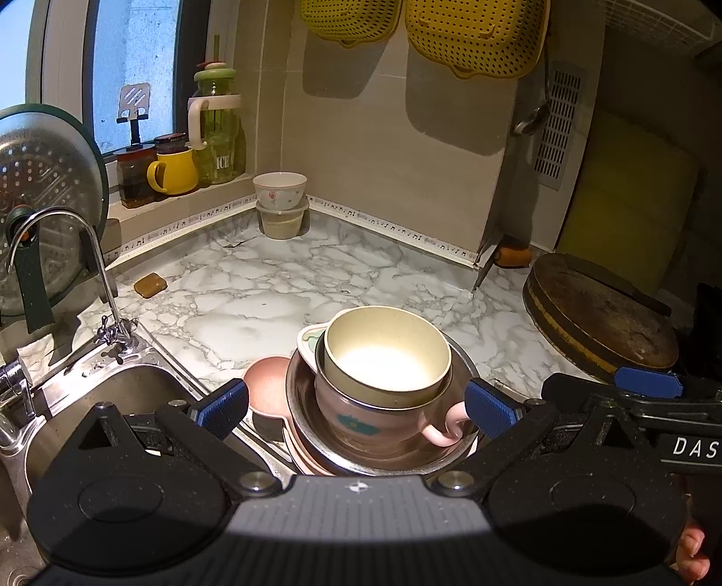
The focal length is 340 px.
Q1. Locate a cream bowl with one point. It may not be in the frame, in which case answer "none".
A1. x=387, y=352

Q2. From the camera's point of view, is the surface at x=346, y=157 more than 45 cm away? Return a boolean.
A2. True

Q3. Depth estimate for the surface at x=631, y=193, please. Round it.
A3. 57 cm

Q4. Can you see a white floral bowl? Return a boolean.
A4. True

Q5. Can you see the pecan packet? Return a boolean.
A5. False

